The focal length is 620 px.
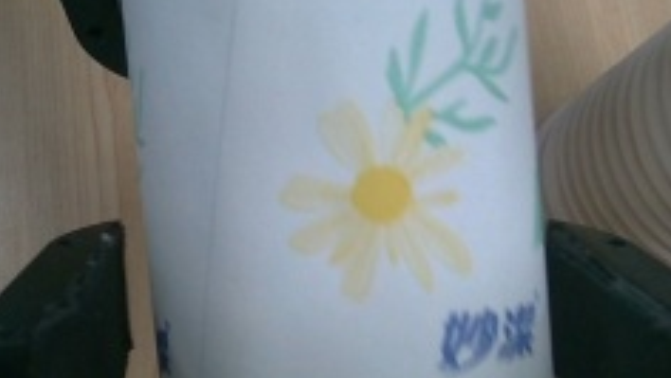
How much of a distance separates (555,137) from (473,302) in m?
0.142

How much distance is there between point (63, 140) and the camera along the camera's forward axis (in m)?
0.185

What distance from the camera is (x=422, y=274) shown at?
0.067 metres

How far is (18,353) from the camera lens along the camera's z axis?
0.200 ft

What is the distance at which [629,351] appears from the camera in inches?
2.93

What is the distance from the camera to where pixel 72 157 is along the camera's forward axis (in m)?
0.184

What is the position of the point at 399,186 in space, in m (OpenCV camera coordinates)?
(0.007, 0.000, 0.066)

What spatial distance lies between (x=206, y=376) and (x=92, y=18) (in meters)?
0.057

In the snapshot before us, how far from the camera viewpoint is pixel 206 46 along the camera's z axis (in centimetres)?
7.3

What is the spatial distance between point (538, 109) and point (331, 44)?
0.174m

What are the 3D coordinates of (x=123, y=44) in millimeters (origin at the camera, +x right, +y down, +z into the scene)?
(-34, -23, 98)

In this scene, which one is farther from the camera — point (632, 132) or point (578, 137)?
point (578, 137)

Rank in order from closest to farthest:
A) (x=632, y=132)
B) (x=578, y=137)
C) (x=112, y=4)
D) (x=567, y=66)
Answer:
(x=112, y=4) → (x=632, y=132) → (x=578, y=137) → (x=567, y=66)

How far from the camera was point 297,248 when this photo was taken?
64 millimetres

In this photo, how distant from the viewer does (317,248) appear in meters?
0.064

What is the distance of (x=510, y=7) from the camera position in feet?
0.244

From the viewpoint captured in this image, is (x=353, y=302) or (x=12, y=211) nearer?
(x=353, y=302)

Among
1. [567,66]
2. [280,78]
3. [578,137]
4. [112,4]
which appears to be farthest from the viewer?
[567,66]

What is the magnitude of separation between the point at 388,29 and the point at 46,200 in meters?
0.147

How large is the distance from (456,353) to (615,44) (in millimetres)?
205

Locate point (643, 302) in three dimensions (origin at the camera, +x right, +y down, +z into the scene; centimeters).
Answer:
(3.5, 1.3, 7.4)

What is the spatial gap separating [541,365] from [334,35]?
0.150 ft

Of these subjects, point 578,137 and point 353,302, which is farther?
point 578,137
